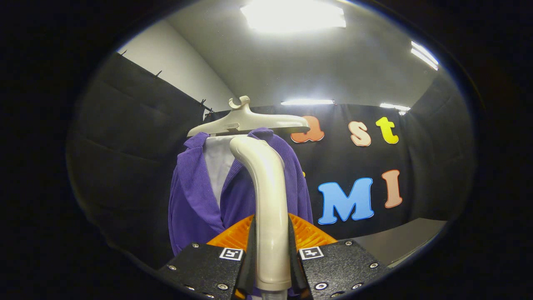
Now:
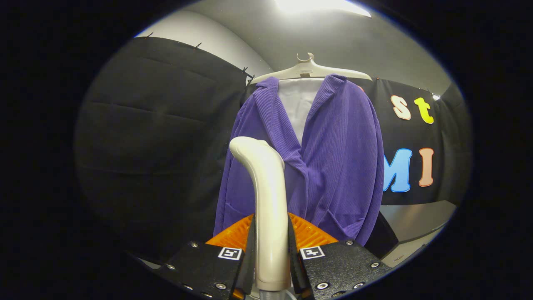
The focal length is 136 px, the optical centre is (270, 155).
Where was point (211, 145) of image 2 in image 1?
[167, 185]
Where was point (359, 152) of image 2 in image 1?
hidden
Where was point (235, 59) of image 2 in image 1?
[194, 90]
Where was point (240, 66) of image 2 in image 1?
[198, 98]
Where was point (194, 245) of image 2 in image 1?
on the gripper
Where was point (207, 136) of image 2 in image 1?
[163, 176]
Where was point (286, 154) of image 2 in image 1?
[205, 223]
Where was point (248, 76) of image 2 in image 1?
[206, 110]
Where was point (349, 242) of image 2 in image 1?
on the gripper
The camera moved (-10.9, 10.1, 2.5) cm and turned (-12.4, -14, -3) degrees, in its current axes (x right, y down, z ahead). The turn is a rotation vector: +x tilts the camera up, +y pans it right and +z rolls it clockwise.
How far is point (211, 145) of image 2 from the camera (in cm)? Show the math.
Same point in image 1: (167, 185)
Lens distortion: too large to triangulate
Depth ≈ 84.1 cm
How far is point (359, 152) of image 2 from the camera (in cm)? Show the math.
Same point in image 1: hidden, so can't triangulate
Depth ≈ 21.7 cm
